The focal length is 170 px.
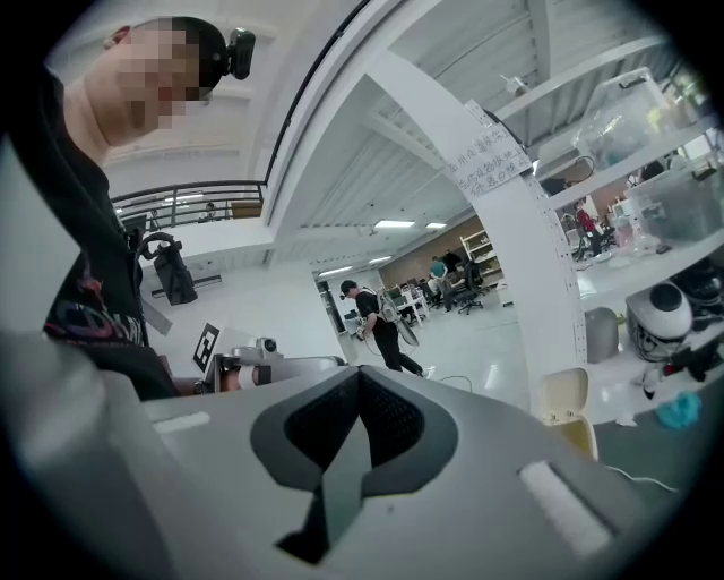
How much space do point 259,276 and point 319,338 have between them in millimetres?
1850

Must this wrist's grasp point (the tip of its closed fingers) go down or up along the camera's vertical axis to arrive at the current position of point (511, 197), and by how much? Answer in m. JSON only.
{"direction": "up", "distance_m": 0.380}

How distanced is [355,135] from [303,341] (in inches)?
140.93

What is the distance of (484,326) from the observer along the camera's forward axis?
9.272 feet

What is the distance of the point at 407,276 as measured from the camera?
17.279 feet

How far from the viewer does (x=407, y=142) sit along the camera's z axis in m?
1.53

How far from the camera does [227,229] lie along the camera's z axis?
6.383ft

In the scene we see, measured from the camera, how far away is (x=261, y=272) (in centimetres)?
327.3

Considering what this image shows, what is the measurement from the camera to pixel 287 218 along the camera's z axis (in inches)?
77.33

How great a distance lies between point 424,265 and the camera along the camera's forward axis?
506.1 centimetres

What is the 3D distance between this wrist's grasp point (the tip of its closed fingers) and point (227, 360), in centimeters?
17.6

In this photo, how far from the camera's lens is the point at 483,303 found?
3884 millimetres

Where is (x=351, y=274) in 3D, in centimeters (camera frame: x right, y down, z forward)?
(-34.4, -37.0, 506.2)

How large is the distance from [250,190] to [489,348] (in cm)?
474.5

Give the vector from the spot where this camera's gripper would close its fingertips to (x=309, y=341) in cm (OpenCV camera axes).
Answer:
(-114.9, 112.8, 340.0)

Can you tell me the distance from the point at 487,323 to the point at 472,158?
3.35m

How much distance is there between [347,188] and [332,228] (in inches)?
39.87

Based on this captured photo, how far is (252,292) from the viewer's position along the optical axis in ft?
9.97

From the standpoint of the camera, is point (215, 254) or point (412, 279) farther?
point (412, 279)

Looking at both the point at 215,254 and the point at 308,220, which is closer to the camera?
the point at 215,254

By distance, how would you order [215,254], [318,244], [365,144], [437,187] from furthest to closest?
[318,244]
[437,187]
[215,254]
[365,144]

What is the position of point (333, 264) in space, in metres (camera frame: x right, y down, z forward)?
(-0.827, -0.630, 4.685)

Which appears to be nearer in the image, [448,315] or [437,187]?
[437,187]

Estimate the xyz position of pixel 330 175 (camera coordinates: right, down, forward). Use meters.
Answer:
(-0.387, -1.360, 1.834)

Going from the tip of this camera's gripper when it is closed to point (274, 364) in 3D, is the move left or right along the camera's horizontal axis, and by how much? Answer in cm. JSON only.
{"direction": "left", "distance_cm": 8.9}

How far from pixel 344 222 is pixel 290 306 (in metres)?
2.07

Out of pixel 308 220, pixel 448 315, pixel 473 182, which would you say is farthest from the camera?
pixel 448 315
